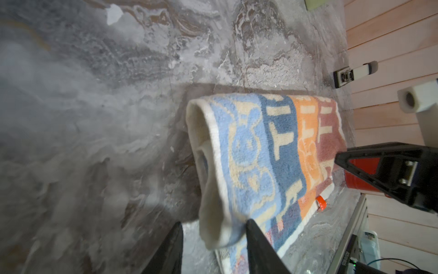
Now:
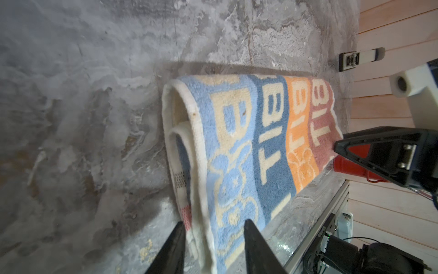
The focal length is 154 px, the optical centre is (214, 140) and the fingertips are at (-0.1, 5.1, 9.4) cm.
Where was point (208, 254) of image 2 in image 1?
out of view
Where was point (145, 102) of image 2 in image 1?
[144, 163]
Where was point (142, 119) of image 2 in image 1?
[141, 182]
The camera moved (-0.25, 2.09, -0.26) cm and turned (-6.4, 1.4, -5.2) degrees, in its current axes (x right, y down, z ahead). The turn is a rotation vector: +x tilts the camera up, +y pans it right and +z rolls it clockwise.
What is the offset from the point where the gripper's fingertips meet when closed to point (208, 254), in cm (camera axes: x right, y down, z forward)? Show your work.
In image 1: out of view, so can't triangulate
Estimated depth ≈ 10.7 cm
Right of the camera ≈ -0.4 cm
Down from the camera ≈ 7.4 cm
From the fingertips = (right, down, depth) − fingertips = (-0.4, 7.4, 10.7) − (-0.1, 5.1, 9.4) = (-0.3, 2.3, 1.3) cm
Would closing now pinch that exact spot? no
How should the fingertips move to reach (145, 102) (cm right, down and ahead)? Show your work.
In image 1: (144, 163)
Lens distortion: small, but non-square pixels can throw off triangulation
Estimated depth ≈ 9.5 cm
Right of the camera ≈ -4.3 cm
Down from the camera ≈ -2.2 cm
From the fingertips = (right, down, depth) − fingertips = (-4.3, -2.2, 9.5) − (-0.1, 5.1, 9.4) = (-4.2, -7.3, 0.1) cm
Would closing now pinch that exact spot? no
